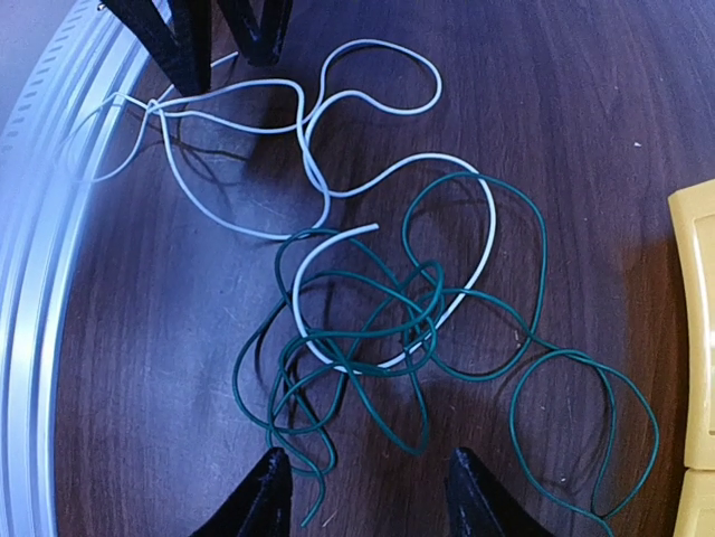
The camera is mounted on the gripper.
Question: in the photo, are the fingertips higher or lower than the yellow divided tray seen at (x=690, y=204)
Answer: lower

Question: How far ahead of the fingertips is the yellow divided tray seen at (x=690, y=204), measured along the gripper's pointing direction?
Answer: approximately 5.7 cm

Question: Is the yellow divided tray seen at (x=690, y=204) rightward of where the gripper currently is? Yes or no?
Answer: yes

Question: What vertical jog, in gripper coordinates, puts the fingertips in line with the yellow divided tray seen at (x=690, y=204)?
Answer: up by 6.4 cm

